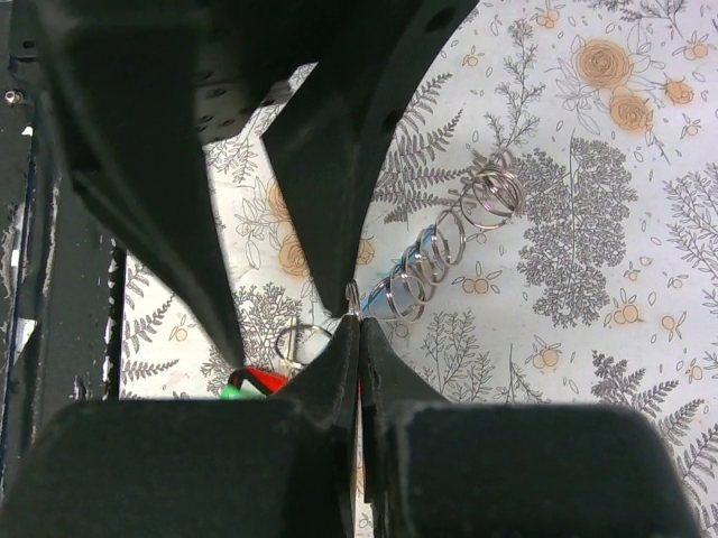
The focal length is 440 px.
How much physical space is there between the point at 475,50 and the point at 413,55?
23.7cm

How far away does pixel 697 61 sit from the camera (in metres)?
0.308

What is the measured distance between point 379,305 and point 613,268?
152mm

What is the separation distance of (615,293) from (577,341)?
0.041 meters

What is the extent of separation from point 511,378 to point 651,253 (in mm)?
124

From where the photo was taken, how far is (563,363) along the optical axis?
0.270 m

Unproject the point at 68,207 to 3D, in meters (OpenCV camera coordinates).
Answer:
(-0.198, -0.045, 0.292)

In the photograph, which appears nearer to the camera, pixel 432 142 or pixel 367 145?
pixel 367 145

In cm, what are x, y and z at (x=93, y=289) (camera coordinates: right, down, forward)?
(-17.4, 1.0, 28.1)

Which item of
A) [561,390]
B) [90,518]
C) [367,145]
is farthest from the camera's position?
[561,390]

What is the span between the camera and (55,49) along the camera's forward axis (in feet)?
0.203

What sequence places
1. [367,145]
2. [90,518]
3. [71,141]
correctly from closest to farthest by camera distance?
1. [90,518]
2. [71,141]
3. [367,145]

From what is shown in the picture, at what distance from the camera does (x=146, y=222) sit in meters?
0.100

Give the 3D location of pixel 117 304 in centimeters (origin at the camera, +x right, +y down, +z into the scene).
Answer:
(-15.8, 1.9, 28.0)

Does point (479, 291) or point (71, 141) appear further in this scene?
point (479, 291)

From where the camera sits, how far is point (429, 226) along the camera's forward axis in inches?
11.31

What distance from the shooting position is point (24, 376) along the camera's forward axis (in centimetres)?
27.0

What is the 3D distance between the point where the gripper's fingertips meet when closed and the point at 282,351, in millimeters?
137

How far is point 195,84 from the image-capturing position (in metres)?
0.080

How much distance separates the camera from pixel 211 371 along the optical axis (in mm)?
271

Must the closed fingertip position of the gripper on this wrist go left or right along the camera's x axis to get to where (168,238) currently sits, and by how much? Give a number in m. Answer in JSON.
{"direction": "left", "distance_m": 0.046}

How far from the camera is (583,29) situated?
0.314m

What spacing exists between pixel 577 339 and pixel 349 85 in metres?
0.225

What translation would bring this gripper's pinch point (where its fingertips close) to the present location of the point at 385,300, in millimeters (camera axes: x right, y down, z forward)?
(15, -2, 129)

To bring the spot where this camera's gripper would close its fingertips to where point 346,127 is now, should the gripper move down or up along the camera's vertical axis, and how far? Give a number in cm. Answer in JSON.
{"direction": "up", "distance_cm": 6.1}

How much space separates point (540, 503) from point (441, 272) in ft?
0.837
